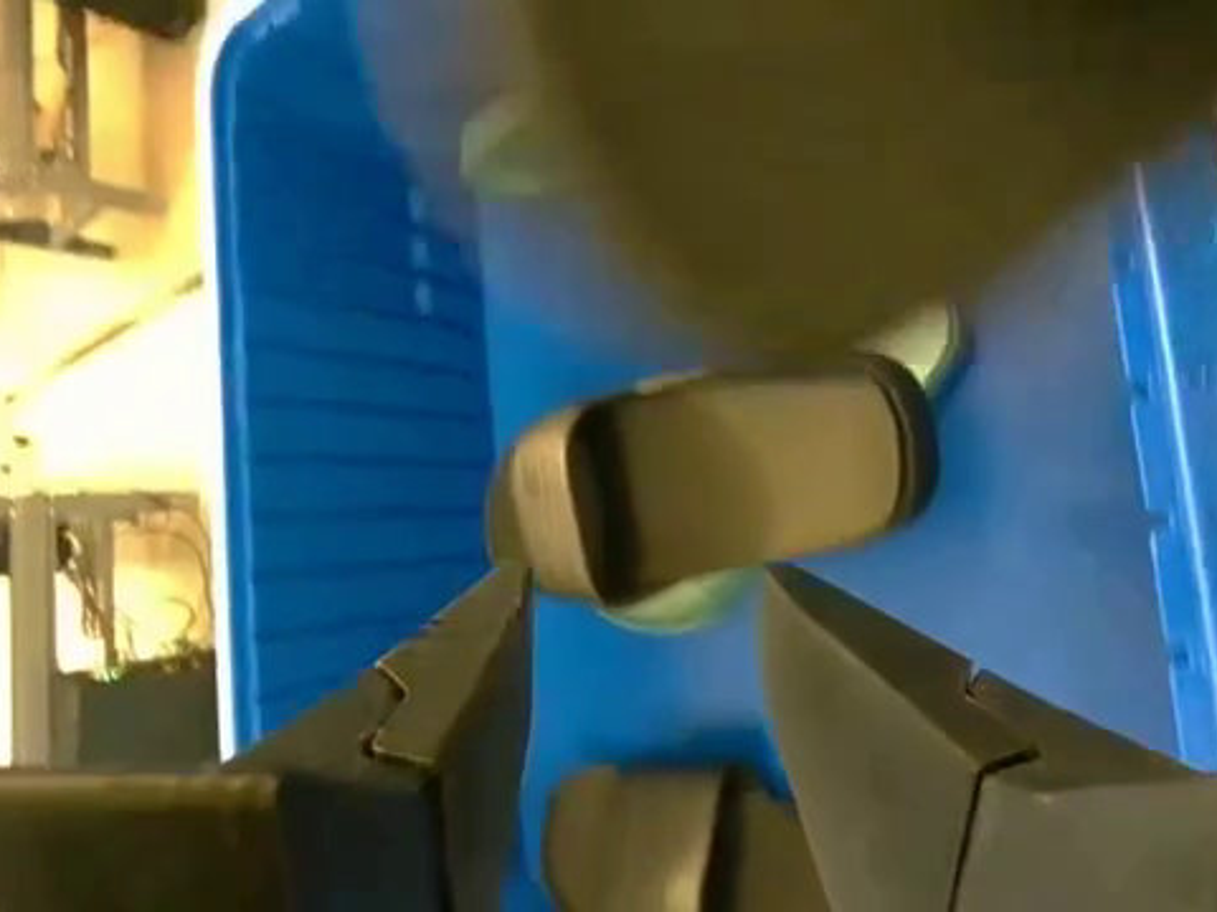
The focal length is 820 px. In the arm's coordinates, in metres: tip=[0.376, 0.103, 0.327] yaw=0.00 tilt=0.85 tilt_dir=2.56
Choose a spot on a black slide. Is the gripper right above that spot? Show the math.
Black slide: pixel (723, 469)
Going straight down, the gripper lands at: (1145, 545)
Offset right in the image ~ -0.157 m
Offset up in the image ~ 0.036 m
Image right, in the arm's axes = (cos(yaw), sin(yaw)) = (cos(0.00), sin(0.00)) = (1.000, 0.000)
Image up, in the arm's axes = (-sin(yaw), cos(yaw)) = (0.000, 1.000)
Move = offset right * image right + offset up * image up = -0.157 * (1.000, 0.000) + 0.036 * (0.000, 1.000) = (-0.157, 0.036) m
Goal = tip + move = (0.376, 0.103) + (-0.157, 0.036) = (0.219, 0.139) m
Distance to move = sqrt((-0.157)**2 + 0.036**2) = 0.161 m
Lined up (within 0.02 m)? 0.161 >= 0.02, so no
